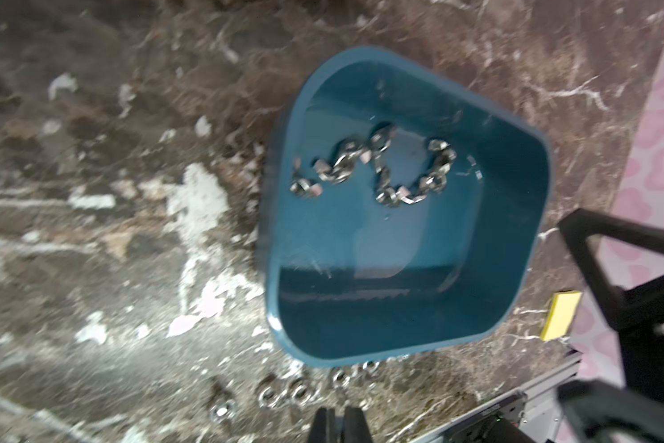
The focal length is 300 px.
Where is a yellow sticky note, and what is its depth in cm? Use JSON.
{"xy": [564, 303], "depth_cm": 48.7}
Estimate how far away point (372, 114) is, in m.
0.219
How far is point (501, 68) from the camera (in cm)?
28.0
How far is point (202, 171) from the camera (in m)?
0.178
